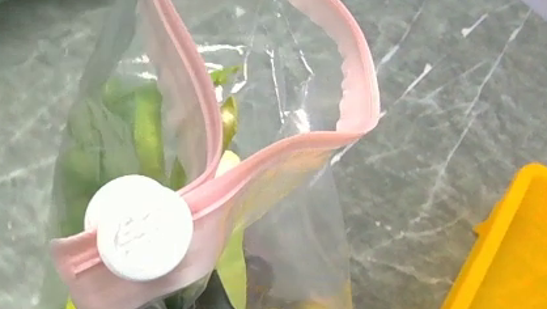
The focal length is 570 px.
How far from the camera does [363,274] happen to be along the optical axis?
0.508 meters

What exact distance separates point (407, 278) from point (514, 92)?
0.827 ft

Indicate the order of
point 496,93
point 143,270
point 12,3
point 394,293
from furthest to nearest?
point 496,93 > point 12,3 > point 394,293 > point 143,270

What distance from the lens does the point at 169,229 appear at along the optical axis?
89mm

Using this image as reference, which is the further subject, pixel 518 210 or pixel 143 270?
pixel 518 210

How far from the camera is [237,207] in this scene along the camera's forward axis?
0.109 metres

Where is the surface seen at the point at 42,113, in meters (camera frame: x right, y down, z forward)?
(-0.212, -0.038, 0.504)

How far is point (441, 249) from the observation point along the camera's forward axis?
1.761 ft

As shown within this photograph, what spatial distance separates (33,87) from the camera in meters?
0.513

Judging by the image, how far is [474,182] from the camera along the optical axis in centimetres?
57.7

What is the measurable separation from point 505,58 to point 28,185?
514mm

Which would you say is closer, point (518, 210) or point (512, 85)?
point (518, 210)

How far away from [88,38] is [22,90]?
84 mm

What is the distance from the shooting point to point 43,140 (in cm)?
49.2

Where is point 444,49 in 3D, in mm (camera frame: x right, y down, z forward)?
(180, -111, 643)

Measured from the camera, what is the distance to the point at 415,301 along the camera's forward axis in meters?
0.508

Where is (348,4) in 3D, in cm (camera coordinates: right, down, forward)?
(7.8, -16.0, 64.1)

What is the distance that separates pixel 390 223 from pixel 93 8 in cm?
35.8

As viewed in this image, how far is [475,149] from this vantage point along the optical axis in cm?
59.5

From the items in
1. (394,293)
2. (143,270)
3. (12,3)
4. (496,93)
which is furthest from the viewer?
(496,93)

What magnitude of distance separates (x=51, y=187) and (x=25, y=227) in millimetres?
41

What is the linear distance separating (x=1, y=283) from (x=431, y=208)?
39.0 cm
